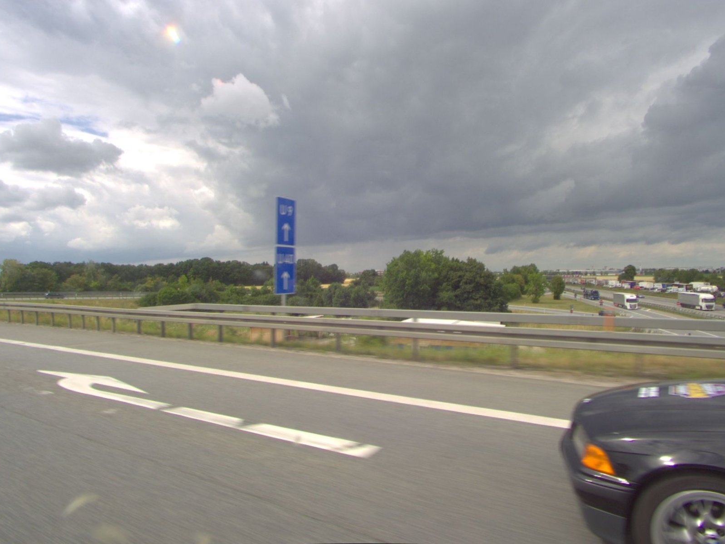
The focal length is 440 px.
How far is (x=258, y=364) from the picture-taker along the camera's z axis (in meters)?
8.20

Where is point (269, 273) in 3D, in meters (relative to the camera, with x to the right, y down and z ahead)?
(-2.49, 0.02, 11.90)

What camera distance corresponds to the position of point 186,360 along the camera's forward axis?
860 cm

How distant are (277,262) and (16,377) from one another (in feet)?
20.0

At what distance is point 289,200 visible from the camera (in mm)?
12224

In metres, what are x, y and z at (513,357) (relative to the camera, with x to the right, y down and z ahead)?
(2.77, 1.50, 8.13)

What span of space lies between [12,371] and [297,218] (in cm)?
703

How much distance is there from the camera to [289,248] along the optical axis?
12.3 metres

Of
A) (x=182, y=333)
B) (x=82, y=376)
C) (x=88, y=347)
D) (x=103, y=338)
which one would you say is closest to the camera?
(x=82, y=376)

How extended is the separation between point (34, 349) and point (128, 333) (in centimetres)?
395

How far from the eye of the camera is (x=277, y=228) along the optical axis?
467 inches

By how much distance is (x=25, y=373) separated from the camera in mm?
7398

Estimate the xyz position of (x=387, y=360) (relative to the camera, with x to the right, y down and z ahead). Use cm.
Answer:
(51, 174, 909)

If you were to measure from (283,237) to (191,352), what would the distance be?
12.6 feet

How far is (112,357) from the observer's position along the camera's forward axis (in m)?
8.97

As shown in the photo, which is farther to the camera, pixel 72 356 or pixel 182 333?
pixel 182 333

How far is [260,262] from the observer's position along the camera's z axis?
12021 millimetres

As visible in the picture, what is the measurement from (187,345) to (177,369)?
334 centimetres

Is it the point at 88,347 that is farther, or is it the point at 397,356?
the point at 88,347

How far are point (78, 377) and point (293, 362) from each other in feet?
11.4

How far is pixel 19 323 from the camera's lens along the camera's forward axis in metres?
17.1

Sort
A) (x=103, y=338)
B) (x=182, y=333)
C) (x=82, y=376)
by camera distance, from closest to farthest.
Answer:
(x=82, y=376), (x=103, y=338), (x=182, y=333)

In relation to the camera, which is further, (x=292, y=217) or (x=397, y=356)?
(x=292, y=217)
